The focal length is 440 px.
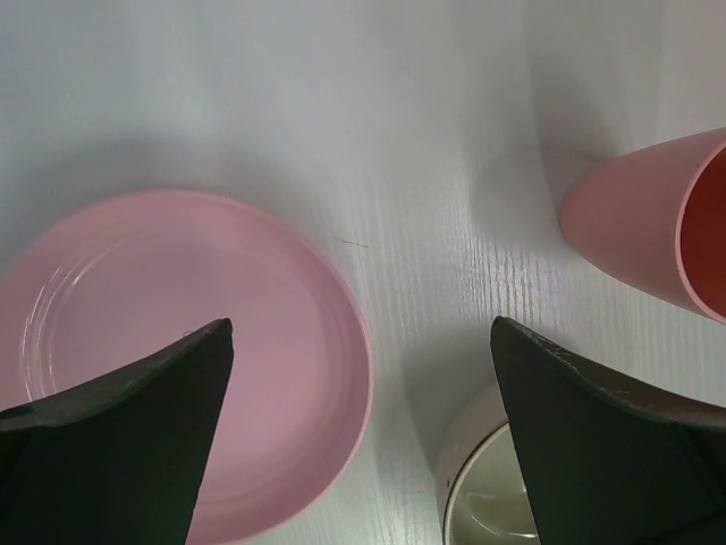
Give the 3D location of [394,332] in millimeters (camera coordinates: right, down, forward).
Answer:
(16, 33, 265)

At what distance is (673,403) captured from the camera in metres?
0.08

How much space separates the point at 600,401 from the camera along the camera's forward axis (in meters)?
0.08

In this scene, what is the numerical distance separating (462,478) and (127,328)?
0.642ft

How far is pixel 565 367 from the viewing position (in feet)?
0.32

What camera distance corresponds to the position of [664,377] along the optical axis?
28.5 cm

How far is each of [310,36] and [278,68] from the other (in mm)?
24

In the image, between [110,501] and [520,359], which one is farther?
[520,359]

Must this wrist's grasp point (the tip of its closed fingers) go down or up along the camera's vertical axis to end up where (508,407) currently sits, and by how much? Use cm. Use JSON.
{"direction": "down", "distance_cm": 2.2}

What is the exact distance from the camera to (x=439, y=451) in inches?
11.02

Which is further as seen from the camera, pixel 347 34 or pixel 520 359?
pixel 347 34

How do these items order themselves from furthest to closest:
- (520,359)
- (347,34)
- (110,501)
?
(347,34), (520,359), (110,501)

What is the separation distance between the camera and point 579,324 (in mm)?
274

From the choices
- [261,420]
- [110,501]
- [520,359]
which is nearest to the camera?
[110,501]

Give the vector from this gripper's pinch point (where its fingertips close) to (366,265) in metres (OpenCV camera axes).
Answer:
(0.002, -0.024, 0.107)

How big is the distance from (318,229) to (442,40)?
4.87 inches

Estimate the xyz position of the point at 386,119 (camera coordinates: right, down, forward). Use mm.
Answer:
(11, -86, 244)

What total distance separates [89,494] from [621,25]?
311mm

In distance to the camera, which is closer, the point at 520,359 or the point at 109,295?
the point at 520,359

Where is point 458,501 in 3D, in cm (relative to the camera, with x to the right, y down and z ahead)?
(5.7, 13.9, 27.2)

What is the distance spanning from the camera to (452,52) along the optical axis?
24.1cm

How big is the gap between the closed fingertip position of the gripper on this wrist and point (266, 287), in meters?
0.12

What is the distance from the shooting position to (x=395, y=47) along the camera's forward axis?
0.780 ft

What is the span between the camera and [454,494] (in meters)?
0.22

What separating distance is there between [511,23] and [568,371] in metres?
0.22

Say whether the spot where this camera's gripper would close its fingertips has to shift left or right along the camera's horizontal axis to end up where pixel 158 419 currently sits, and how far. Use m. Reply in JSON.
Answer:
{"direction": "left", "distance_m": 0.044}

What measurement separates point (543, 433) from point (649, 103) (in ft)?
0.77
